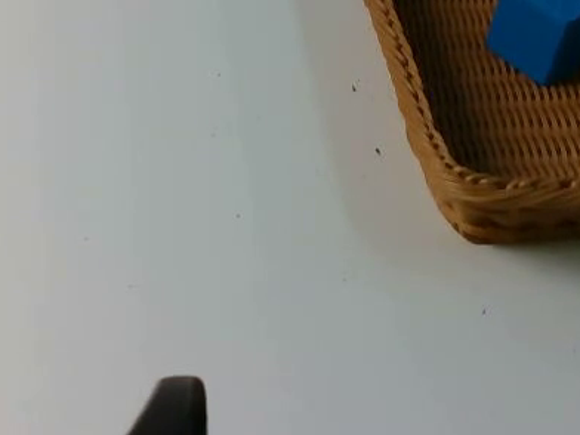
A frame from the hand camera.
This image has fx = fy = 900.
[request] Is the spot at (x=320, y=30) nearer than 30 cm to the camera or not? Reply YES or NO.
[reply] NO
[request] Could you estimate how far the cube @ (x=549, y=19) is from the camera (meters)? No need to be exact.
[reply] Estimated at 0.53 m.
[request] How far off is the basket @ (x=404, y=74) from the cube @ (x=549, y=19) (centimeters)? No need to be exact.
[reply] About 10 cm, straight-line.
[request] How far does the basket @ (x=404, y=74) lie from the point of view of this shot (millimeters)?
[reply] Roughly 487 mm from the viewpoint.
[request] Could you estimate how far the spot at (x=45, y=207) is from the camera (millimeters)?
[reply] 495 mm or so.
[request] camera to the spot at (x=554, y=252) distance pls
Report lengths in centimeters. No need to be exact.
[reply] Roughly 50 cm from the viewpoint.
